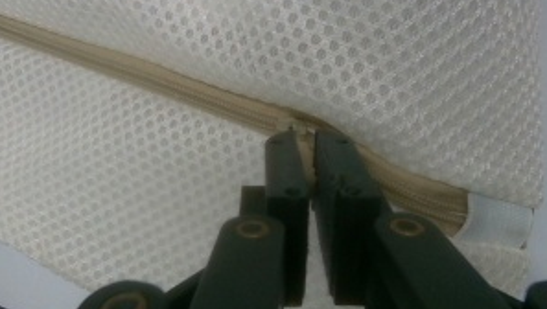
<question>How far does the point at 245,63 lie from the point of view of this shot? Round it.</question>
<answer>I'd say 10 centimetres.</answer>
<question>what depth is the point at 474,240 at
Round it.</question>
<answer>The camera is 10 centimetres from the point at 474,240.</answer>
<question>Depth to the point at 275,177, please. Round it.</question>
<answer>I'd say 8 centimetres.</answer>
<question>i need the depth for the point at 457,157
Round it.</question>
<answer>The depth is 10 centimetres.</answer>
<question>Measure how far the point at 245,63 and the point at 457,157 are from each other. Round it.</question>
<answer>Around 6 centimetres.</answer>
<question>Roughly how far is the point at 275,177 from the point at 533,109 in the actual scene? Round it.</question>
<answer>7 centimetres or so.</answer>
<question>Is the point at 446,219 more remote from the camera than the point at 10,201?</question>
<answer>no</answer>
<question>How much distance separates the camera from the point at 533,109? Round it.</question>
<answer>About 10 centimetres.</answer>
